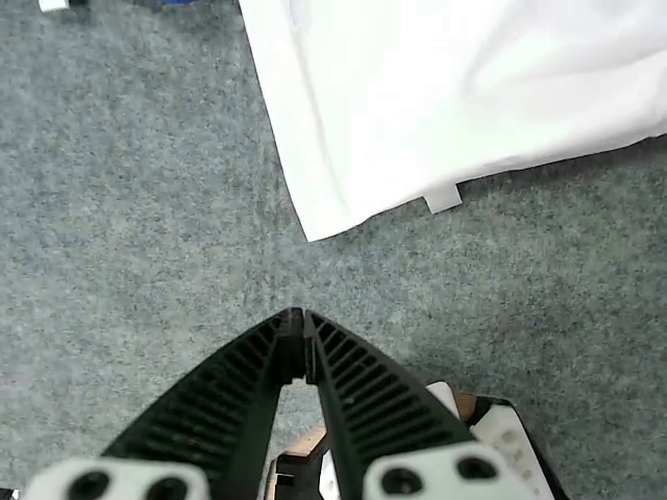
What's the z-distance of the small tag located at x=443, y=199 from the camera? Round it. Spell it out. Twenty-one centimetres
Could you estimate how far the surface at x=92, y=283 is from the camera? Round it. Spell it out. Twenty-four centimetres
Tell me the distance from the viewpoint to the surface at x=374, y=171. Round it. Spell it out. Twenty-one centimetres
I need the actual distance from the surface at x=92, y=283 to the small tag located at x=443, y=199, not the on-screen one. Round it. Spell it out. Seventeen centimetres
depth from camera for the surface at x=410, y=158
Round it. Spell it out. Twenty centimetres
